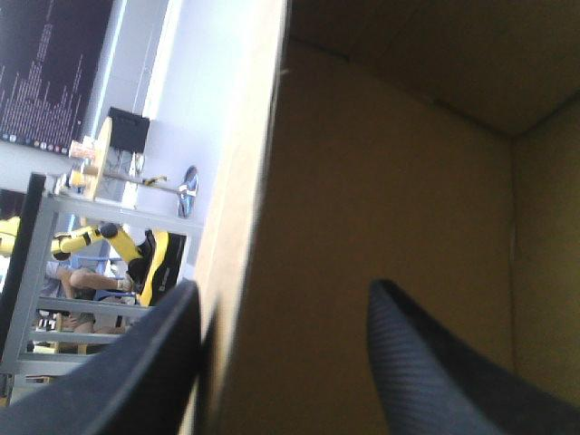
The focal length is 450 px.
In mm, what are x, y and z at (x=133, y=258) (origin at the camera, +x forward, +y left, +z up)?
(2703, 915, -384)

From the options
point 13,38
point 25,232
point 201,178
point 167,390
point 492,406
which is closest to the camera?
point 492,406

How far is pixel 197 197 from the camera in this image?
8.328ft

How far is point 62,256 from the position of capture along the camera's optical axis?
2.472 metres

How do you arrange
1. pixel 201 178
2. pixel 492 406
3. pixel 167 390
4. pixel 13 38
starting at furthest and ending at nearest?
1. pixel 13 38
2. pixel 201 178
3. pixel 167 390
4. pixel 492 406

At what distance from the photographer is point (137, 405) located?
69 mm

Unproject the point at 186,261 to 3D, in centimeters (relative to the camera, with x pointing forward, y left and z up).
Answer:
(220.2, 49.0, -32.7)

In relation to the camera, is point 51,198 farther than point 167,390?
Yes

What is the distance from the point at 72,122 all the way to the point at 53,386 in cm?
412.9

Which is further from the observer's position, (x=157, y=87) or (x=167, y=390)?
(x=157, y=87)

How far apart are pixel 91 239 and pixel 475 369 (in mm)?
2720

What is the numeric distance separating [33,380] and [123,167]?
248.4cm

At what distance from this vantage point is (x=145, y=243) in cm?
266.4

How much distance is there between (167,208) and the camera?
297.8 cm

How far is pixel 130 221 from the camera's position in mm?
1508

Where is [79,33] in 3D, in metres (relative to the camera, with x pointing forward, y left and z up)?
(3.705, 1.691, 1.327)

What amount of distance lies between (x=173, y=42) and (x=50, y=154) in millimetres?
1404

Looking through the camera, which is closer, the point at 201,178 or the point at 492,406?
the point at 492,406

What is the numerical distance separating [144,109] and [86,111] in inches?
18.23

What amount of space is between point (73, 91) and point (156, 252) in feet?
6.513

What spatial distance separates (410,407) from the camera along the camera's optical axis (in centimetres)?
8.8

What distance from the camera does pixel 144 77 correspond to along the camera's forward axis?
388.0 centimetres

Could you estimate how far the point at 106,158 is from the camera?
2667 millimetres
